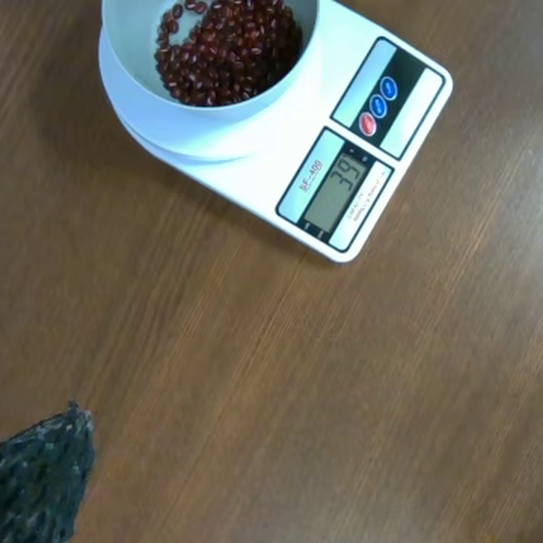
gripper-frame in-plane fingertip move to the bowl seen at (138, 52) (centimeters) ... left 11.6 and up 6.2
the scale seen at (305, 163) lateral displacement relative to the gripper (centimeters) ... left 1.5
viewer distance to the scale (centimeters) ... 32.5
